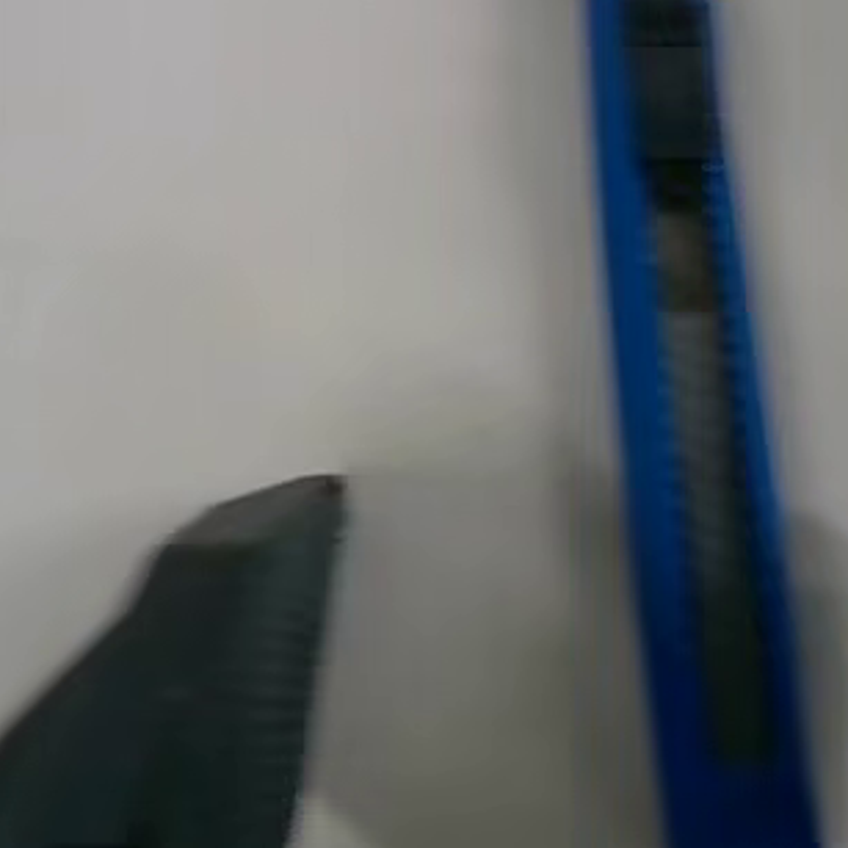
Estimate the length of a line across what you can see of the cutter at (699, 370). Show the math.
Physical size ~ 1.5 cm
Edge pixels: (616, 380), (759, 363)
Size in the image = sqrt((759 - 616)**2 + (380 - 363)**2) = 144 px
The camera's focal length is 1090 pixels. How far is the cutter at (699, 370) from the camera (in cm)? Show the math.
Distance from the camera = focal length * physical size / size in the image = 1090 * 1.5 / 144 = 11.4 cm
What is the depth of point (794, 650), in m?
0.10
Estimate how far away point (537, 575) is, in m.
0.11
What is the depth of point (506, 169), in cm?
12.9
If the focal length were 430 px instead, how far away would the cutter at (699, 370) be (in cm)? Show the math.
Distance from the camera = focal length * physical size / size in the image = 430 * 1.5 / 144 = 4.5 cm
